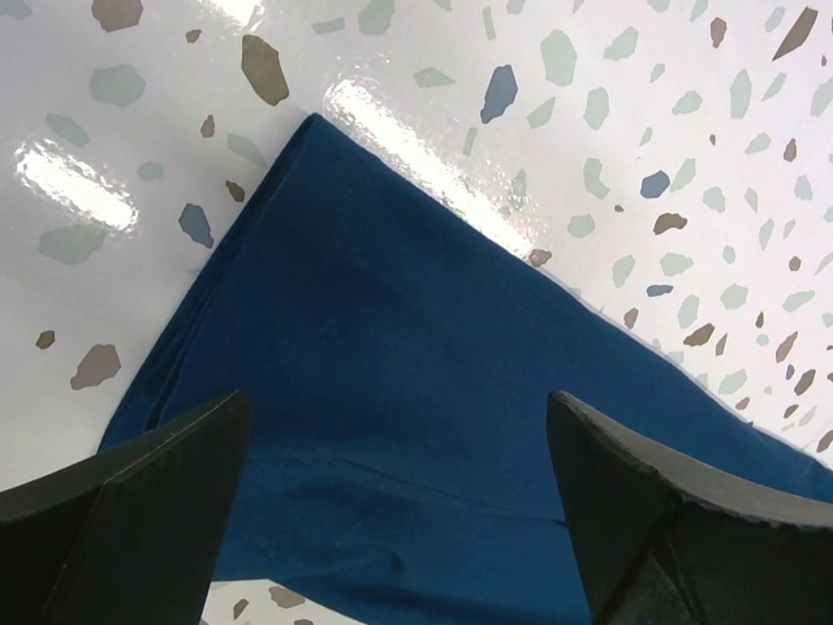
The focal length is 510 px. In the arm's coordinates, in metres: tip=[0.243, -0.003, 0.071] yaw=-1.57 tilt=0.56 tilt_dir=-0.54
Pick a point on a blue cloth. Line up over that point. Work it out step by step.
Blue cloth: pixel (397, 350)
Spot straight below the gripper: (355, 324)
Error right in the image ≈ 0.017 m
Error up in the image ≈ -0.014 m
Image right, in the arm's axes = (cos(yaw), sin(yaw)) = (cos(-1.57), sin(-1.57)) = (0.001, -1.000)
Image up, in the arm's axes = (-sin(yaw), cos(yaw)) = (1.000, 0.001)
Move = error right · image right + error up · image up = 0.017 · (0.001, -1.000) + (-0.014) · (1.000, 0.001) = (-0.014, -0.017) m
Goal = tip + move = (0.243, -0.003) + (-0.014, -0.017) = (0.229, -0.020) m
Length of the move = √((-0.014)² + (-0.017)²) = 0.022 m
Lined up before moving (within 0.02 m)? 0.022 ≥ 0.02, so no
